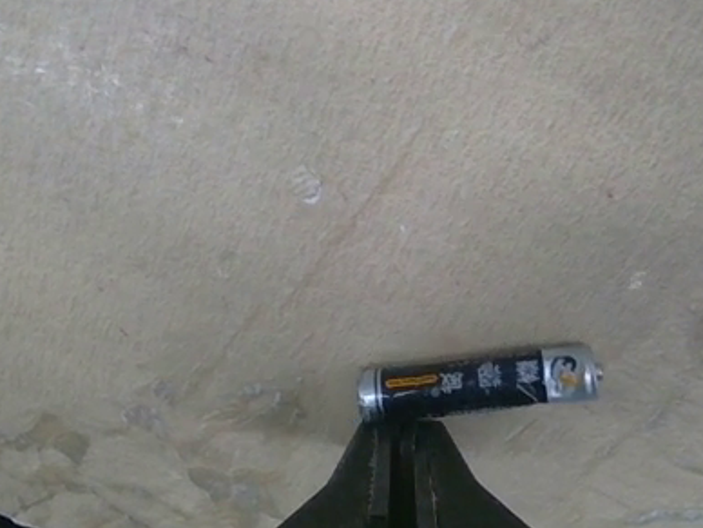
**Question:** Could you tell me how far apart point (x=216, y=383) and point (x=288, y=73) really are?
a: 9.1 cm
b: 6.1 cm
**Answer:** b: 6.1 cm

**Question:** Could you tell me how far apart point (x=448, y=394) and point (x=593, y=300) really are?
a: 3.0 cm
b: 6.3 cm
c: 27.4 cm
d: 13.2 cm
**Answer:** a: 3.0 cm

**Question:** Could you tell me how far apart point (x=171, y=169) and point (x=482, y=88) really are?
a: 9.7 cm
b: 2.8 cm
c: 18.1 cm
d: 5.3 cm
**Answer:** d: 5.3 cm

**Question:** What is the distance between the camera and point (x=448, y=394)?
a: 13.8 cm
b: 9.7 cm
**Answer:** a: 13.8 cm

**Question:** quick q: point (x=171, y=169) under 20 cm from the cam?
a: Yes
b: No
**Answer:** a: Yes

